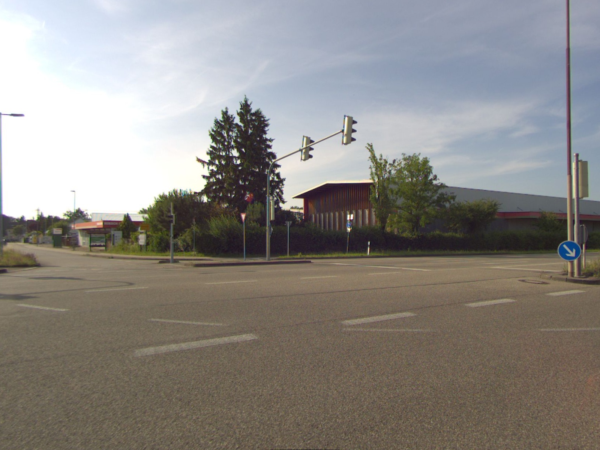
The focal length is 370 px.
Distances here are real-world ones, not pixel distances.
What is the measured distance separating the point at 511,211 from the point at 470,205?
23541 mm

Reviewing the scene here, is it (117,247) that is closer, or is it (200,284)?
(200,284)

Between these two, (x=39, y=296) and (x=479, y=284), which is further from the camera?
(x=479, y=284)

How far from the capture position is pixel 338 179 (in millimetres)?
57284

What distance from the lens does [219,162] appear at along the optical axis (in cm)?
3899

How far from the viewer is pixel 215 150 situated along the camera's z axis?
133ft

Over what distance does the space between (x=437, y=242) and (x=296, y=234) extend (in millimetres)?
18232

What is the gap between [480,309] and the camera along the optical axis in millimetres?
6702

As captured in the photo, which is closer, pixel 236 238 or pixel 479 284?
pixel 479 284

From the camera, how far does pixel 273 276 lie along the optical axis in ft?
38.4

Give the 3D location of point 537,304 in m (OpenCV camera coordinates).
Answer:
(4.73, 1.51, 7.23)

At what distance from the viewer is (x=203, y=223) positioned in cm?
3371

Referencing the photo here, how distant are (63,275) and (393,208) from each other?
35.9 metres

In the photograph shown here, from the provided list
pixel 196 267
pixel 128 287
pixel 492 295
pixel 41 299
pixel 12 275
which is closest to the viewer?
pixel 41 299

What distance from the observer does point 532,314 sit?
250 inches

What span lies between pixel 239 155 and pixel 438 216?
26.9 metres

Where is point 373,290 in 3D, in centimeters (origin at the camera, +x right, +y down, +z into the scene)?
(165, 142, 824)

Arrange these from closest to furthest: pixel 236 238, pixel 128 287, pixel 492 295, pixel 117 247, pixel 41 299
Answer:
pixel 41 299 → pixel 492 295 → pixel 128 287 → pixel 236 238 → pixel 117 247

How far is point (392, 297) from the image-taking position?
7.45 meters

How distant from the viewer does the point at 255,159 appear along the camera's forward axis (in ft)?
135

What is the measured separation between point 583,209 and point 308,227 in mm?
74260

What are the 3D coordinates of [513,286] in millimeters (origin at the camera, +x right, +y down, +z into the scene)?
(5404, 1498, 9226)

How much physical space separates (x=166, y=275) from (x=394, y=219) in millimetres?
33613
